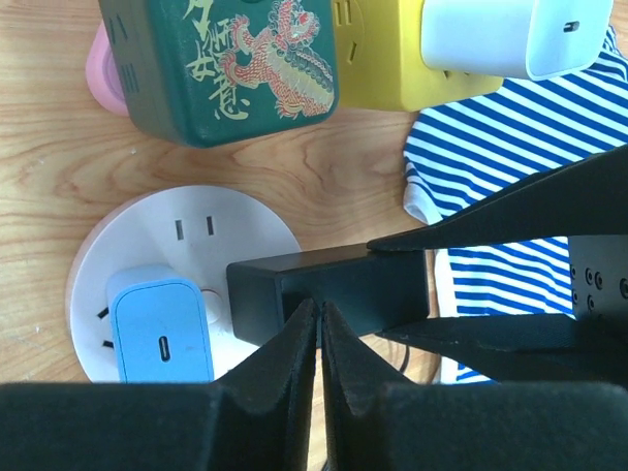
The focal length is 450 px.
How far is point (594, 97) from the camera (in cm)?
29.2
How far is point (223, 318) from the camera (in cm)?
18.7
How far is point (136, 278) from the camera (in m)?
0.142
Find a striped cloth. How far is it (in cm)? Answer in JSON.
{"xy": [485, 139], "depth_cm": 29.0}
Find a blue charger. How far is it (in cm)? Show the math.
Position in the image: (157, 302)
Endpoints: (112, 332), (206, 319)
Apparent span = √((206 − 112)² + (332 − 319)²) = 95 px
True span ≈ 2.7 cm
Distance = focal length × true span ÷ apparent span = 450 × 2.7 ÷ 95 = 12.8 cm
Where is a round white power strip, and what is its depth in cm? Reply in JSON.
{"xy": [193, 227], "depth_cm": 17.9}
